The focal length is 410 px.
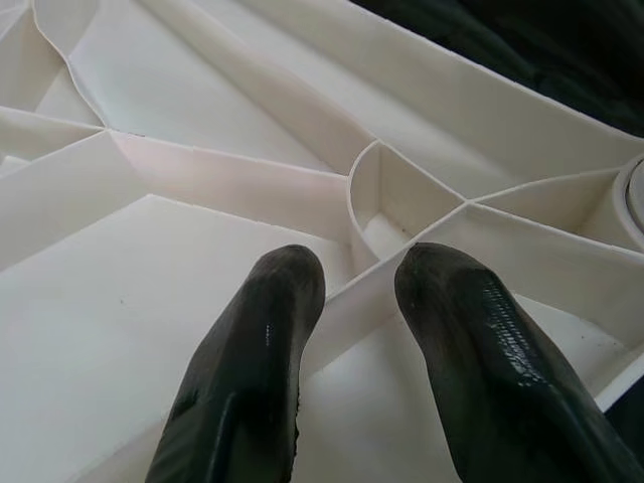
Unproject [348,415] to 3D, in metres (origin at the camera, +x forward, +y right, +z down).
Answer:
(0.104, 0.006, 0.044)

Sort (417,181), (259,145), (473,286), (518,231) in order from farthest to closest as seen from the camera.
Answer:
1. (259,145)
2. (417,181)
3. (518,231)
4. (473,286)

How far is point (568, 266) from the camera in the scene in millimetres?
109

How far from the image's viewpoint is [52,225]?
14.9cm

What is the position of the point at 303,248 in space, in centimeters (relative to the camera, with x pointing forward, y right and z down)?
(9.6, -0.5, 0.1)

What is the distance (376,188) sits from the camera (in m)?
0.148

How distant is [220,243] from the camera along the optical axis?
0.147 metres

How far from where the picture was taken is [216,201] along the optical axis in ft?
0.515

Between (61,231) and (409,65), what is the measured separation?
157mm

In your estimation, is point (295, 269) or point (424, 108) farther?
point (424, 108)

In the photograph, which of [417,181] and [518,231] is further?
[417,181]

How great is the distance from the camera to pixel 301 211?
0.472 ft

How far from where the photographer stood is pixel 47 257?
149 millimetres

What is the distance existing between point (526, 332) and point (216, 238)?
112 mm

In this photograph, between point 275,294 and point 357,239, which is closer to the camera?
point 275,294

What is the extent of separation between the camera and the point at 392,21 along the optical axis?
0.187 metres

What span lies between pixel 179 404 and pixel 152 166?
4.68 inches

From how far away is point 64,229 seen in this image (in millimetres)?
153

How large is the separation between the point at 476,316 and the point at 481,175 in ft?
0.348

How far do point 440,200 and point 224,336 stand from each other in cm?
9.1

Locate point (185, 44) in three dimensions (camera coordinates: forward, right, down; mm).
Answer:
(226, -77, -110)

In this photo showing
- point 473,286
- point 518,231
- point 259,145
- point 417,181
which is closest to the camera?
point 473,286

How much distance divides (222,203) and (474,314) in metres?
0.113
